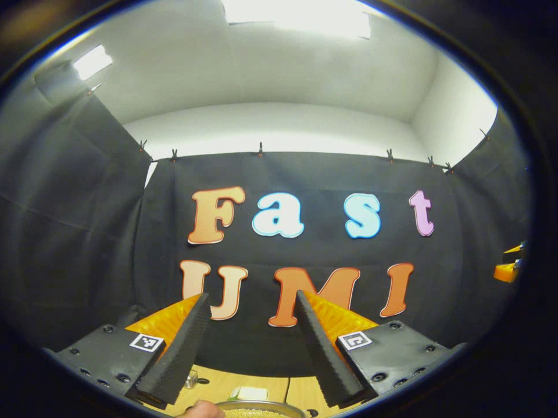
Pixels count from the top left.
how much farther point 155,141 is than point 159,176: 23.3 inches
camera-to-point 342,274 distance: 20.2 inches
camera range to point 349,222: 21.9 inches
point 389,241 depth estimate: 20.7 inches
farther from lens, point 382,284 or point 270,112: point 270,112
